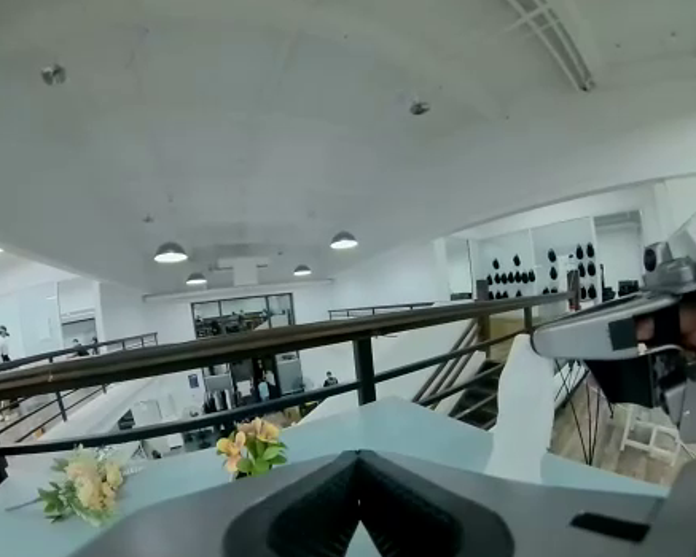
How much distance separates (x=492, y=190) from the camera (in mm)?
3419

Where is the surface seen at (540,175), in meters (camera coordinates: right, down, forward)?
(2.657, -1.574, 2.820)

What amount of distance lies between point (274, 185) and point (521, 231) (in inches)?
194.98

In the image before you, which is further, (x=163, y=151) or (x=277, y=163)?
(x=277, y=163)

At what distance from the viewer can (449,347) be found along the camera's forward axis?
293.0 centimetres

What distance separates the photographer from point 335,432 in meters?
0.512

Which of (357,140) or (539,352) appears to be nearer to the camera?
(539,352)

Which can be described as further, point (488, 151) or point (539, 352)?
point (488, 151)

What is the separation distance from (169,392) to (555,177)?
918.5 cm

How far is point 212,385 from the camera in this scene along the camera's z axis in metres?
6.135

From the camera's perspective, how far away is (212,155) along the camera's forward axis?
3083 mm

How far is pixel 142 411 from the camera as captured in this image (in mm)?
4254

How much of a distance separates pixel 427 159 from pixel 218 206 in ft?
12.231

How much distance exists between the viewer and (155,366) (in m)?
0.502

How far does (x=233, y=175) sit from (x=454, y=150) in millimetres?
3420

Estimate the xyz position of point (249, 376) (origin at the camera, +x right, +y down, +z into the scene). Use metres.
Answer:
(-3.151, 2.986, 6.809)

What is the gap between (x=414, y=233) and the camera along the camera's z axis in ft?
15.842
